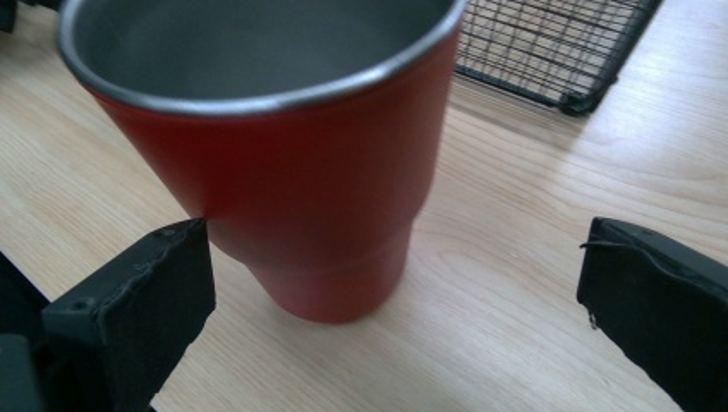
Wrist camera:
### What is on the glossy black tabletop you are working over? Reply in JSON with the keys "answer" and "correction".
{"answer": "a tapered drinking vessel and a wire mesh item", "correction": "the tabletop is not glossy black; it is light-coloured with a wood grain"}

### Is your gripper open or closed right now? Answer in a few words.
It is open.

### What's the distance from my viewpoint to the spot at (397, 167) in centimetres?
8.6 cm

### What depth would a depth sensor at the camera report for the red cup at (292, 172) in centimetres?
7.5 cm

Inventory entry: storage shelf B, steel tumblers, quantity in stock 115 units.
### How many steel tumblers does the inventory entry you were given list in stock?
The entry lists 115 units in stock.

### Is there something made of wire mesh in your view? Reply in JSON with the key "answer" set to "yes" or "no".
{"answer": "yes"}

